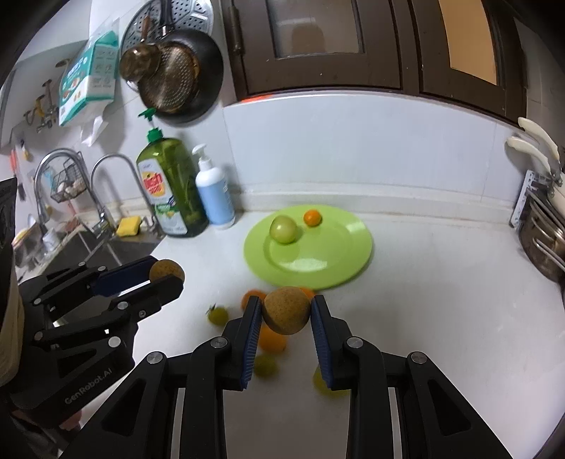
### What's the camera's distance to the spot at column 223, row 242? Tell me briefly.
The distance between the lens and the spot at column 223, row 242 is 42.9 centimetres.

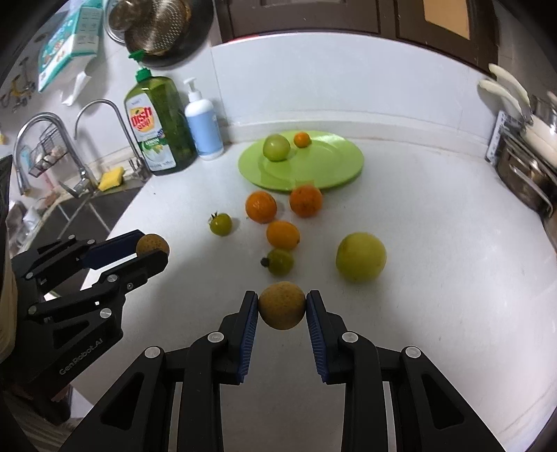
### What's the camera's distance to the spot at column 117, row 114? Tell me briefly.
The distance between the lens and the spot at column 117, row 114 is 31.7 centimetres.

